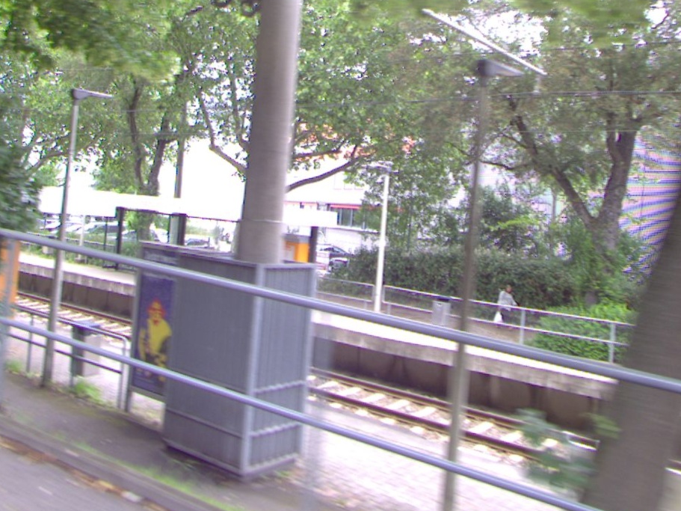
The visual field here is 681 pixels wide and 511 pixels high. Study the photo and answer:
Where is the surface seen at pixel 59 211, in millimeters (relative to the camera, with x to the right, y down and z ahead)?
(-4693, -716, 12223)

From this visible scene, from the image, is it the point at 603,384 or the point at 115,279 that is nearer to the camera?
the point at 603,384

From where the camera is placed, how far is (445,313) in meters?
18.5

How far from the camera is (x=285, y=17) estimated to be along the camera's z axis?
25.5 ft

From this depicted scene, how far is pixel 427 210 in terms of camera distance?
38.7 metres

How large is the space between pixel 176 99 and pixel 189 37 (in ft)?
14.0

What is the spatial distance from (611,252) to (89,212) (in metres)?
17.1

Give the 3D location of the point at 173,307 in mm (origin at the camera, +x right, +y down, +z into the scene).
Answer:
(-2080, 616, 9196)

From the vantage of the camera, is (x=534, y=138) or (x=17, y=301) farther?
(x=534, y=138)

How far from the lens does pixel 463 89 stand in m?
22.7

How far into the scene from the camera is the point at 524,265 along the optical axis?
96.1 feet

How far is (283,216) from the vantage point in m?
7.90

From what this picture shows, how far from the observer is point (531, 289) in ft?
94.6

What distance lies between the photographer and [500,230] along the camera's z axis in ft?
116

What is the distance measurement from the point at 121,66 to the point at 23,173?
6.13 feet

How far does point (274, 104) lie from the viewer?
775cm

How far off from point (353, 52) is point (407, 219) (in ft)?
50.6

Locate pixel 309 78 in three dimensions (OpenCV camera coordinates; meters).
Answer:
(-1.17, -6.36, 27.17)

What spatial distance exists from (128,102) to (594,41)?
35432mm

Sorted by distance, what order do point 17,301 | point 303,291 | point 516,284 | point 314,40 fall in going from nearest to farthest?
point 303,291 → point 17,301 → point 516,284 → point 314,40

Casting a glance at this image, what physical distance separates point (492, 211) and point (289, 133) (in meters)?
28.4

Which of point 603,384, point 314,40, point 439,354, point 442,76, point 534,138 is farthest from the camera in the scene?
point 314,40

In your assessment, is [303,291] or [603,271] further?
[603,271]
